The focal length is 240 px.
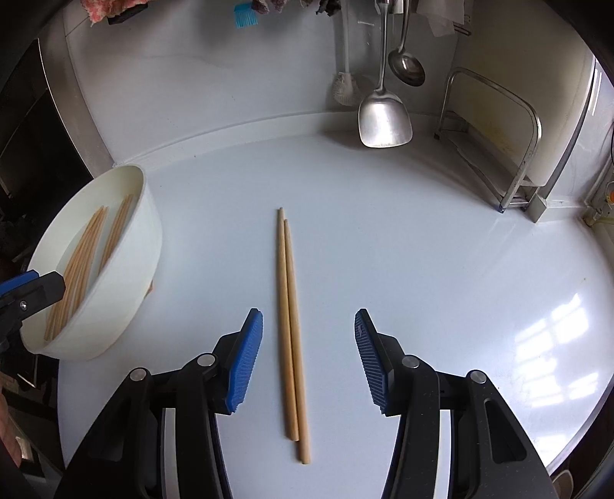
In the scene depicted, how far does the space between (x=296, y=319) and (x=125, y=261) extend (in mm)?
165

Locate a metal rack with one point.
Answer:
(499, 154)

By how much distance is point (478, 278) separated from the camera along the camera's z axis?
0.679 feet

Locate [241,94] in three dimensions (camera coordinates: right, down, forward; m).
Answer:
(-0.112, -0.282, 0.311)

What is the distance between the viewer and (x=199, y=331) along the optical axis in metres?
0.20

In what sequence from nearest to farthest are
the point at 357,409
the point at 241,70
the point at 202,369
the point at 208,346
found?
the point at 202,369 → the point at 357,409 → the point at 208,346 → the point at 241,70

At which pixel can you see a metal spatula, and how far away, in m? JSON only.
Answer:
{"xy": [383, 115], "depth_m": 0.293}

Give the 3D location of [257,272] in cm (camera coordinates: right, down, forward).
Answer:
(-5.0, 1.0, 22.8)

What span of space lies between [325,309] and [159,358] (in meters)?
0.17

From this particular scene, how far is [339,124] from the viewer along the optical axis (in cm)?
37.2

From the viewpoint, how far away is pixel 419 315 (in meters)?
0.19

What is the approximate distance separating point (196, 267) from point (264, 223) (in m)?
0.09

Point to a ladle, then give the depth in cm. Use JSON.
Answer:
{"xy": [406, 70], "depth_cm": 24.1}

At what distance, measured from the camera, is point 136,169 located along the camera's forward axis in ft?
0.78

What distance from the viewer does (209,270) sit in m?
0.23

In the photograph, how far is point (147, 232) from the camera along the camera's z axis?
201 mm

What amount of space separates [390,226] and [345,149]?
0.17m

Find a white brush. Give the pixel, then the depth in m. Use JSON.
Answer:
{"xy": [345, 90], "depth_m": 0.311}

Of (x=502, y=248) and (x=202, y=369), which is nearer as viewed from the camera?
(x=202, y=369)

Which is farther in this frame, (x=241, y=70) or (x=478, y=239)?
(x=241, y=70)

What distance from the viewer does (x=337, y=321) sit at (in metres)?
0.20
